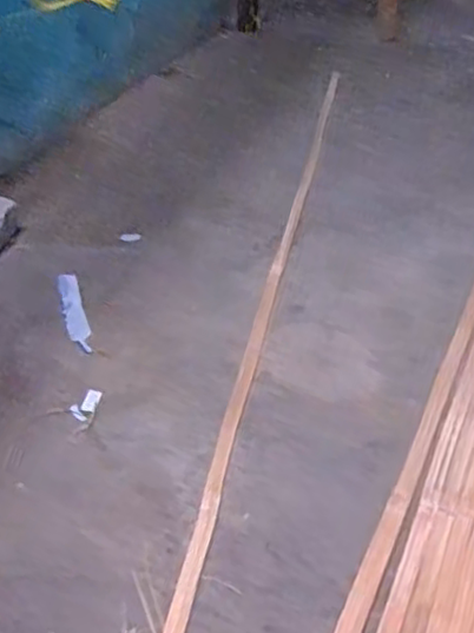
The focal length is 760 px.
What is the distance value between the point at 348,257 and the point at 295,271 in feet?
0.370

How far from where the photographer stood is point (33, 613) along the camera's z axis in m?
0.772

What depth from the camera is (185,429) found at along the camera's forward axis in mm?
1009

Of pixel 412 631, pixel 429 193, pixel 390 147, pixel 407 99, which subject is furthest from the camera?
pixel 407 99

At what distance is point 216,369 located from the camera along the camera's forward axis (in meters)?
1.088

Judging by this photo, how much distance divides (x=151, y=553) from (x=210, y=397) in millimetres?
277

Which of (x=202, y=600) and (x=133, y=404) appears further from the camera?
(x=133, y=404)

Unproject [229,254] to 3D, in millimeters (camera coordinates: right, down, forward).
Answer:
(-14, -108, 1309)

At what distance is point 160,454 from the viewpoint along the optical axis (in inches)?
38.51

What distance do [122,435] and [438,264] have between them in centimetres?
64.2

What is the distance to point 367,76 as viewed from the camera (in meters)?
2.040

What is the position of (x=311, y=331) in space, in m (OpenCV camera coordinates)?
(0.110, 0.022, 1.133)

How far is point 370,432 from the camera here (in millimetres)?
957

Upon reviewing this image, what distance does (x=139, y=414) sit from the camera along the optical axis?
3.314 feet

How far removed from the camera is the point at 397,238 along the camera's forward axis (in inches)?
53.94

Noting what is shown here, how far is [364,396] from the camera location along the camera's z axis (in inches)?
39.77

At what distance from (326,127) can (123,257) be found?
657mm

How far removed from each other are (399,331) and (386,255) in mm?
204

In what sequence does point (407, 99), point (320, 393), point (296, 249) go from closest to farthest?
1. point (320, 393)
2. point (296, 249)
3. point (407, 99)

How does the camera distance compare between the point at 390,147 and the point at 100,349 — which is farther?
the point at 390,147

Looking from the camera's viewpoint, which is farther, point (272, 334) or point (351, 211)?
point (351, 211)

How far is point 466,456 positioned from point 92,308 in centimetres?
58.4

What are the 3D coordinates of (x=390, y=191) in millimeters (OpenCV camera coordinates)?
(298, -244, 1492)
